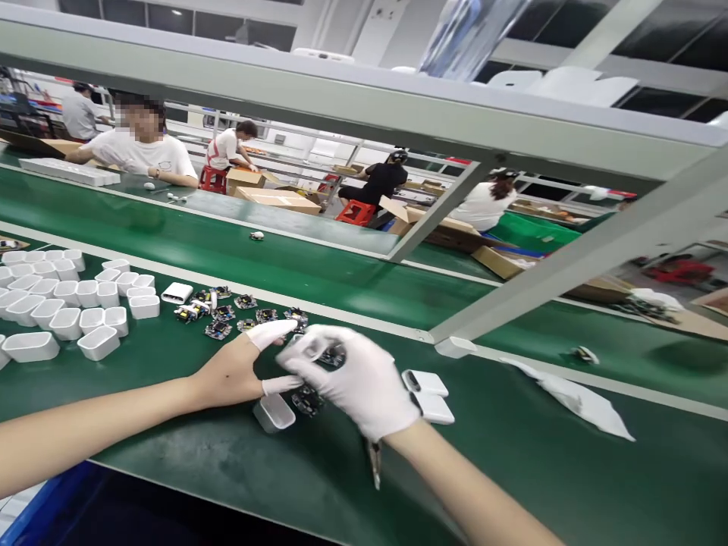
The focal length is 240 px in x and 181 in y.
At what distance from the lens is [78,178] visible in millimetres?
551

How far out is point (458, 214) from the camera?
12.219ft

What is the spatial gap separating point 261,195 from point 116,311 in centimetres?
150.9

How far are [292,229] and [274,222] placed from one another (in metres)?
0.081

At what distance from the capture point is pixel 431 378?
0.459m

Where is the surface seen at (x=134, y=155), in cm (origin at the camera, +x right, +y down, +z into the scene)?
(-101.8, -76.2, 82.0)

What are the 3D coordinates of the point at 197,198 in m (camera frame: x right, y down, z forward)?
(-0.668, -0.434, 0.861)

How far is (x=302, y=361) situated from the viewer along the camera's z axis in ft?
0.797

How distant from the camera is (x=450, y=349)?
1.900 ft

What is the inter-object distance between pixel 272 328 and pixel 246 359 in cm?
5.3

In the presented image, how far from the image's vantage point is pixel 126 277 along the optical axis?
29.7cm

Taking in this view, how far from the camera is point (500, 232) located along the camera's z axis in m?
4.368

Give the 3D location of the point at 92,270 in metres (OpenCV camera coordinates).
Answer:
(-0.530, -0.010, 0.320)

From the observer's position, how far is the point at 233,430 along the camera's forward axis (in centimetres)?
24.5

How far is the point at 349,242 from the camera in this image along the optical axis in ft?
3.280
